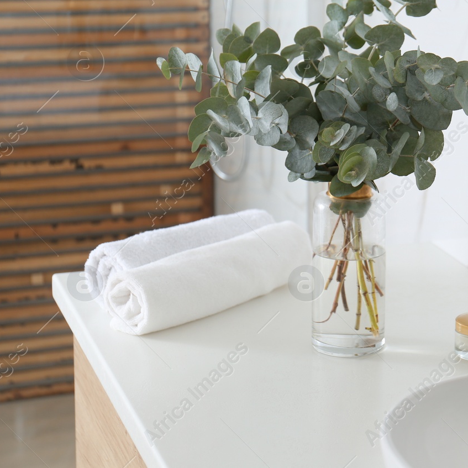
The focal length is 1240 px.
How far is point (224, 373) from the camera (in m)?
1.406
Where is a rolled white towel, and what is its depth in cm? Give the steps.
Pixel: (205, 278)
Edges: (110, 311), (309, 242)
Apparent size = √((309 − 110)² + (311 − 242)²) = 211 px
Actual size ≈ 26.5 cm
Depth = focal length × actual size / apparent size = 1240 × 26.5 / 211 = 155.7 cm
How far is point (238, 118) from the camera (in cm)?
135.4
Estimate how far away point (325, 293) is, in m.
1.456
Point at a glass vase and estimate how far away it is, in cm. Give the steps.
Pixel: (348, 274)
Edges: (348, 356), (350, 195)
Apparent size = √((350 − 348)² + (356 − 195)²) = 161 px
Actual size ≈ 18.9 cm
Depth = focal length × actual size / apparent size = 1240 × 18.9 / 161 = 145.6 cm
